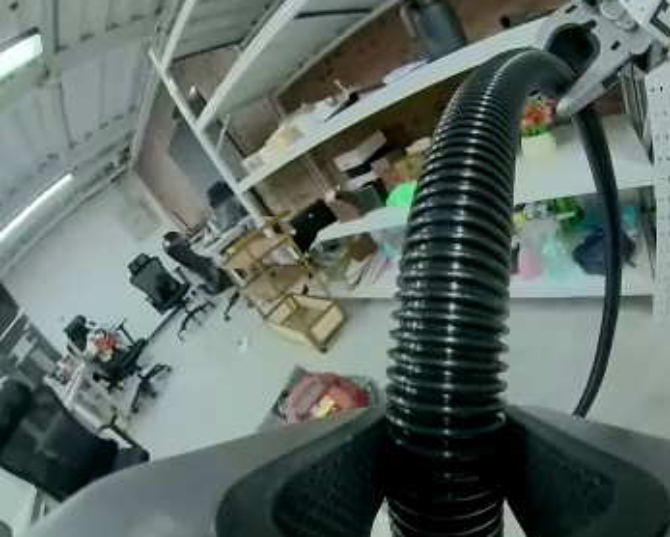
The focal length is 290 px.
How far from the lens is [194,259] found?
302.7 centimetres

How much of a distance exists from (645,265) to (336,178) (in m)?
1.95

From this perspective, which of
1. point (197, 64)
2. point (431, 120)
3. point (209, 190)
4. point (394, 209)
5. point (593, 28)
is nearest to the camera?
point (593, 28)

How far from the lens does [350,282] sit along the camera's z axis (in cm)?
176.5

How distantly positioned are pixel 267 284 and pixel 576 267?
5.571ft

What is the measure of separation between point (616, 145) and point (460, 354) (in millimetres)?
1021

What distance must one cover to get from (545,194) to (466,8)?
958mm

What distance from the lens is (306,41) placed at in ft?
3.99

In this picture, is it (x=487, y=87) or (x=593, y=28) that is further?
(x=593, y=28)

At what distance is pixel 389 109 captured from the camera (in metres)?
1.51

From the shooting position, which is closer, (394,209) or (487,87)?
(487,87)

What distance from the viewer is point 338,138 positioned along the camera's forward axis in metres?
1.88

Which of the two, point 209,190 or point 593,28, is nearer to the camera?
point 593,28

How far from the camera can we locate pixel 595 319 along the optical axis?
0.78 meters

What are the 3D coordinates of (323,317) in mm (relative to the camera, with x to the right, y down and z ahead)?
(-74, 291, 1783)

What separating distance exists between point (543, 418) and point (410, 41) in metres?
1.63

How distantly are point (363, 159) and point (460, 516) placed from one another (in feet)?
5.13

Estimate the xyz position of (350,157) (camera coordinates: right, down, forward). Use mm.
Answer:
(60, -584, 1519)

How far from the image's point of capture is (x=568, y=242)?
0.88 m

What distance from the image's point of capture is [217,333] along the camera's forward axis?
10.722 feet

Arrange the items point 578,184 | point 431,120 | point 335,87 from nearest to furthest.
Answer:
point 578,184 → point 431,120 → point 335,87

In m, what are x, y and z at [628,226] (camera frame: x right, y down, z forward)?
(1.056, -0.165, 0.712)

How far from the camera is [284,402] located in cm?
97.2
